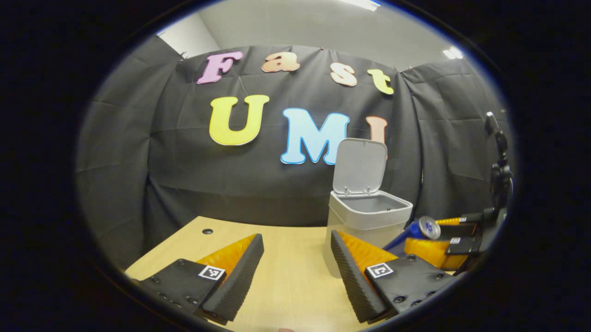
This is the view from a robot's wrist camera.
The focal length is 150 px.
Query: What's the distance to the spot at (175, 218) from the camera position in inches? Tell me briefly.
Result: Roughly 29.1 inches.
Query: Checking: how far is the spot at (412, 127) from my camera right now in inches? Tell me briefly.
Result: I'd say 34.3 inches.
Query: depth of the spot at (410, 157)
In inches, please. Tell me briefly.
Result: That's 34.2 inches.
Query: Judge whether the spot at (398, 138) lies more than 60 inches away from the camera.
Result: no
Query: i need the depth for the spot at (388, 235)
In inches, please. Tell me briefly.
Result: The camera is 12.2 inches from the spot at (388, 235).
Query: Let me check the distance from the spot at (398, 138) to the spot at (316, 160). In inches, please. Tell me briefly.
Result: 27.5 inches or so.
